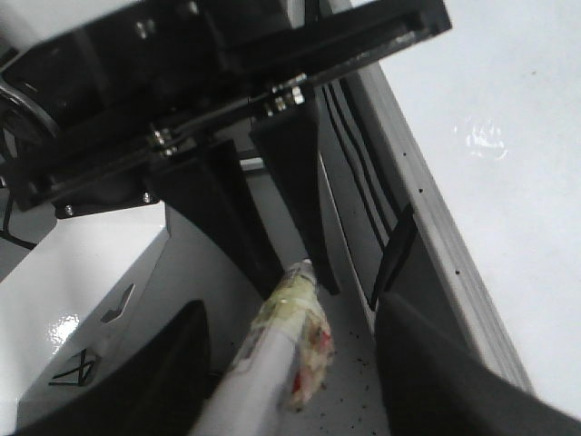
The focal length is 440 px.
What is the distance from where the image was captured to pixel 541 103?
0.278m

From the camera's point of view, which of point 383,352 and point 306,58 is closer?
point 383,352

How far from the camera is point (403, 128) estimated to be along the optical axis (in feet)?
1.125

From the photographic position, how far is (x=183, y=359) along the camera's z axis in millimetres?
89

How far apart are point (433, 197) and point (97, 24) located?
0.236 metres

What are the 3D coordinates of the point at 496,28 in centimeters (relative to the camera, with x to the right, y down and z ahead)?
(14.2, -12.6, 31.5)

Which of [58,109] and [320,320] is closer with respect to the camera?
[320,320]

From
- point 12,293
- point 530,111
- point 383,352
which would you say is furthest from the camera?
point 12,293

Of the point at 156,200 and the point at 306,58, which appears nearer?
the point at 306,58

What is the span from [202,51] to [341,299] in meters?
1.091

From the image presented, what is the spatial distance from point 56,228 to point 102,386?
38.7cm

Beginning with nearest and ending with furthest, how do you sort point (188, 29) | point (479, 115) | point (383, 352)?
point (383, 352) → point (188, 29) → point (479, 115)

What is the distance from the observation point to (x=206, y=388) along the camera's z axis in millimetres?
106

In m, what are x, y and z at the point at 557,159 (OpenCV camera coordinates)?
(0.153, -0.029, 0.261)

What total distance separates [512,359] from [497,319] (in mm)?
23

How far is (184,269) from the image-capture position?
1.266 metres

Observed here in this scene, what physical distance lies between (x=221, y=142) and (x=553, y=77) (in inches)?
9.02

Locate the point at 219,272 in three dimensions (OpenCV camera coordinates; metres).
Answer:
(-0.212, 0.182, 1.260)

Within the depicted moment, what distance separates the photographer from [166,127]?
14.6 centimetres

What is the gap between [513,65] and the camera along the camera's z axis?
0.978 ft

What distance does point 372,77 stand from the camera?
14.95 inches

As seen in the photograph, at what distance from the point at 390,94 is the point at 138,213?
0.248m

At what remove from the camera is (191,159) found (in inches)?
5.76
